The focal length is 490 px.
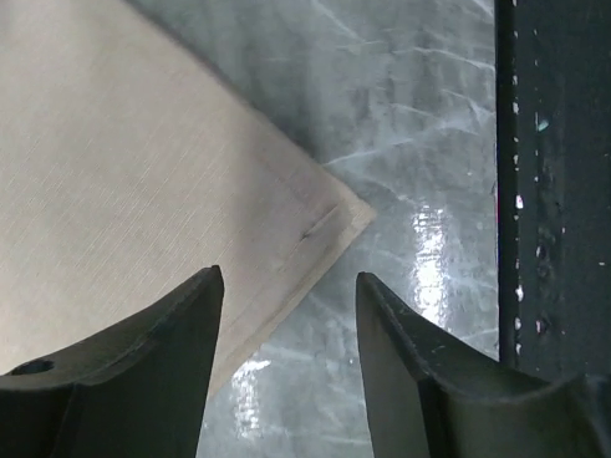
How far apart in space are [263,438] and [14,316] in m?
0.122

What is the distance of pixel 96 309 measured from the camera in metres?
0.211

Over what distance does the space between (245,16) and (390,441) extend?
0.165 meters

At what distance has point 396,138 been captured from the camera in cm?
19.8

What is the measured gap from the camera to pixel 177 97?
0.197 metres

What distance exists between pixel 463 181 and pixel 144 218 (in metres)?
0.133

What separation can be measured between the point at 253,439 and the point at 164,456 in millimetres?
134

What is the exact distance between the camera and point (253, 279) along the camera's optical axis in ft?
0.682

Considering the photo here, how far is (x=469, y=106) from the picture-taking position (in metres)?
0.195

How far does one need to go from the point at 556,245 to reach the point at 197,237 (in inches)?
5.92

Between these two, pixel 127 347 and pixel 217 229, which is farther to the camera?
pixel 217 229

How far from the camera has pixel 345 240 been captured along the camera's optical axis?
0.205m

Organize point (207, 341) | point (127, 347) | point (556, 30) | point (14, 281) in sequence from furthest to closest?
1. point (14, 281)
2. point (556, 30)
3. point (207, 341)
4. point (127, 347)

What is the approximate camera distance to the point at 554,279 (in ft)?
0.668

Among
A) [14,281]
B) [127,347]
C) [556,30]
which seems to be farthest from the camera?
[14,281]

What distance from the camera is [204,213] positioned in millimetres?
204

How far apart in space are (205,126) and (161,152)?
0.022 m

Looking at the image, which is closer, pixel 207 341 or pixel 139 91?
pixel 207 341

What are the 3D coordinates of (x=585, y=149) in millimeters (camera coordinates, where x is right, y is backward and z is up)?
(113, -195, 32)

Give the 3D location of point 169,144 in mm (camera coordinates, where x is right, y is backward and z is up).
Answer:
(-56, -200, 35)

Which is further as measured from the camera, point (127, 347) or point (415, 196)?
point (415, 196)

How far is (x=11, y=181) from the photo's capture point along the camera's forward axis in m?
0.203

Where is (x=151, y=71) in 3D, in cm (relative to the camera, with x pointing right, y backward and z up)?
(-6.2, -19.6, 6.4)
